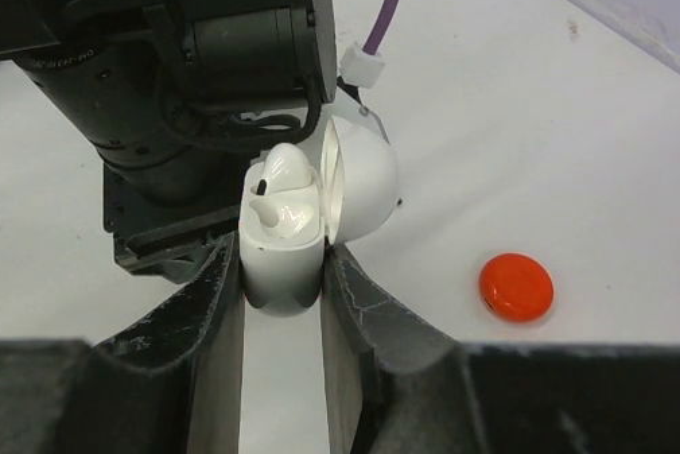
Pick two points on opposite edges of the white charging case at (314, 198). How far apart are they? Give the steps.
True size ≈ 4.5 cm
Edge pixels: (244, 278), (372, 132)
Size in the image = sqrt((372 - 244)^2 + (278 - 132)^2) = 194 px
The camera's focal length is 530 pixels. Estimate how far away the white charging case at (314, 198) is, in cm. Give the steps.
Depth = focal length * true size / size in the image = 530 * 4.5 / 194 = 12.3 cm
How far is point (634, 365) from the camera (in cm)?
3.3
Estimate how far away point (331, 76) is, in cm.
19.2
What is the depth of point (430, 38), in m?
0.53
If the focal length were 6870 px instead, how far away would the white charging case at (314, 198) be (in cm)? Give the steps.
Depth = focal length * true size / size in the image = 6870 * 4.5 / 194 = 159.4 cm
